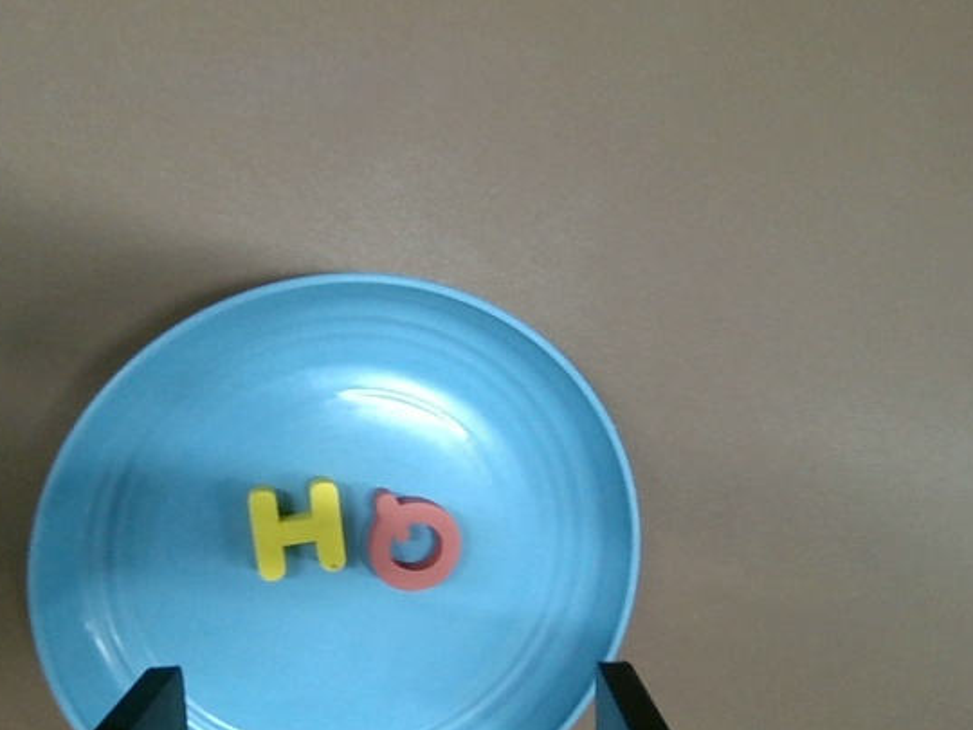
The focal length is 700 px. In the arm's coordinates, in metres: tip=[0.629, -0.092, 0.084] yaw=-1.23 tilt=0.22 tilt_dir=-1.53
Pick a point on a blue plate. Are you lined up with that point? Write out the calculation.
Blue plate: pixel (364, 709)
Where the gripper would land: (354, 548)
Gap right in the picture ≈ 0.002 m
Gap up in the picture ≈ -0.062 m
Picture right, in the arm's axes = (cos(yaw), sin(yaw)) = (cos(-1.23), sin(-1.23)) = (0.334, -0.942)
Picture up, in the arm's axes = (-sin(yaw), cos(yaw)) = (0.942, 0.334)
Move = gap right × picture right + gap up × picture up = 0.002 × (0.334, -0.942) + (-0.062) × (0.942, 0.334) = (-0.058, -0.023) m
Target = tip + move = (0.629, -0.092) + (-0.058, -0.023) = (0.571, -0.115) m
Distance to move = √((-0.058)² + (-0.023)²) = 0.062 m
Lined up (within 0.02 m)? 0.062 ≥ 0.02, so no
